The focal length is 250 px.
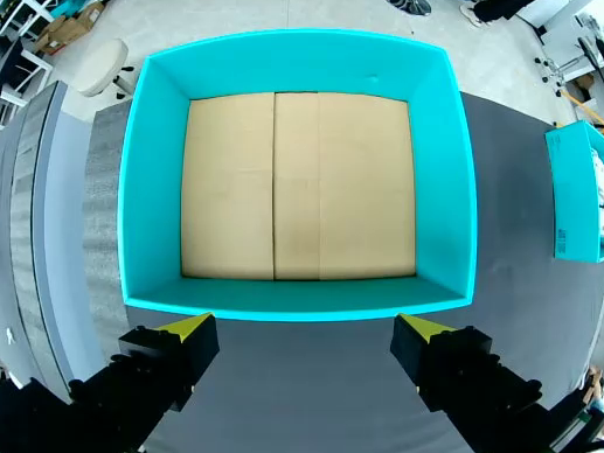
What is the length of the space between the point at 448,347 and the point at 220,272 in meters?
0.325

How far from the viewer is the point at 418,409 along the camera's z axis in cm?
34.5

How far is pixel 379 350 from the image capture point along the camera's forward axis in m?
0.344

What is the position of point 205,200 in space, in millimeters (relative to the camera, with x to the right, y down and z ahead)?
(-142, -38, 342)

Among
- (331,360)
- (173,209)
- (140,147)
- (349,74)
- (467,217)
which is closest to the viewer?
(467,217)

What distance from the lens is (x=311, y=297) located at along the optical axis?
258 millimetres

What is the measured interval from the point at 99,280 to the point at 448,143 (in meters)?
0.610

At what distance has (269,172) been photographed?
1.116 ft

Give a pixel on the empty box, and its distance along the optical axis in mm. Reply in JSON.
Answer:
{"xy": [155, 172], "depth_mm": 271}

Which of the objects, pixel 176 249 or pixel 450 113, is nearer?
pixel 450 113

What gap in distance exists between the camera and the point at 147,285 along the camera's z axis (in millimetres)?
249

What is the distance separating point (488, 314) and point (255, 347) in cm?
42.1

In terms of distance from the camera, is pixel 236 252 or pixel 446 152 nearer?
pixel 446 152

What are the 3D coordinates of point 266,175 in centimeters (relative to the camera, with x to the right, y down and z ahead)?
(-4.9, -7.1, 34.0)

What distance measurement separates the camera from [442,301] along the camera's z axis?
0.210 meters

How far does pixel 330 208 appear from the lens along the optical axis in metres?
0.341

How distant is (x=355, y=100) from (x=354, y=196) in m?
0.152

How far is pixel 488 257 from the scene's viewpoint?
1.119 ft
